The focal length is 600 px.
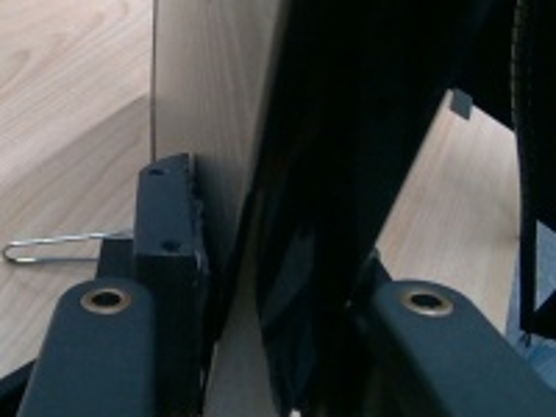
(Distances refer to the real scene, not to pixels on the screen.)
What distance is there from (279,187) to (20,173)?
0.891 feet

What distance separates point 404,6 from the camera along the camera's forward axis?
5.3 cm

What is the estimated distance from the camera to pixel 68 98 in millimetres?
354

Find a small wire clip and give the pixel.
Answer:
[56, 246]

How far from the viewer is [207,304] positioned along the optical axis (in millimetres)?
89

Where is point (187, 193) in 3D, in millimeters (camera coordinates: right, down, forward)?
(-15, -3, 99)

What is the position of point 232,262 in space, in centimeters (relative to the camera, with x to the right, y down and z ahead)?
(-0.6, 0.7, 7.5)

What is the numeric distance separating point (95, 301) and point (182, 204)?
25 mm

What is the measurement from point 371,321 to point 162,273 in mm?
28

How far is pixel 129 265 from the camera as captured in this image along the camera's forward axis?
0.091m

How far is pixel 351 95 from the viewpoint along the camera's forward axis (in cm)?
5.8

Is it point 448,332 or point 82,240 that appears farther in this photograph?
point 82,240

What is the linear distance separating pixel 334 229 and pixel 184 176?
0.148 ft

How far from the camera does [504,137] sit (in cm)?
60.8

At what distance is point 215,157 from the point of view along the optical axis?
88mm

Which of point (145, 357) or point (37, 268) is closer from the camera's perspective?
point (145, 357)

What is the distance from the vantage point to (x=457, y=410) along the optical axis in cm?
6.2
